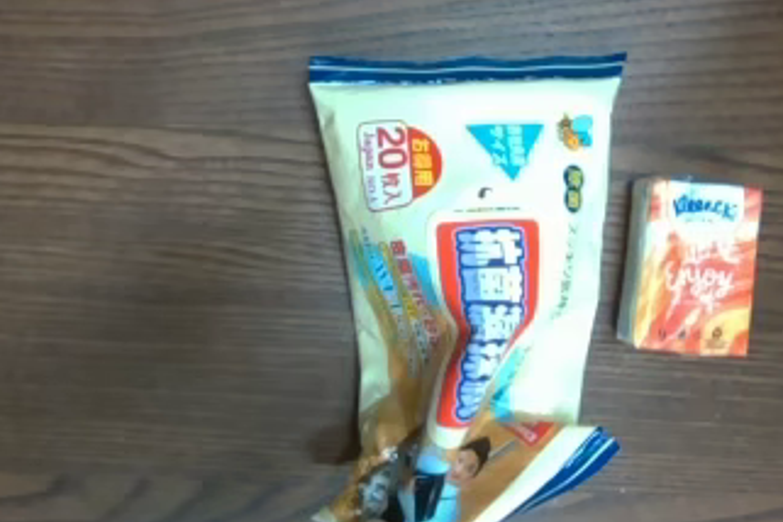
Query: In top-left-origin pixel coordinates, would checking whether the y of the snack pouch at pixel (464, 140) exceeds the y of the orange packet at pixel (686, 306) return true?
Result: no
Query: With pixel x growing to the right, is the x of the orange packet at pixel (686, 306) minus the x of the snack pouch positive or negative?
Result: positive
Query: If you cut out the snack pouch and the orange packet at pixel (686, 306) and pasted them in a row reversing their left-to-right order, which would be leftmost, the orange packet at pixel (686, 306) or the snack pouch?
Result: the orange packet
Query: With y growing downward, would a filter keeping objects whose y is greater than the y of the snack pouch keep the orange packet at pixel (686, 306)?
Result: yes
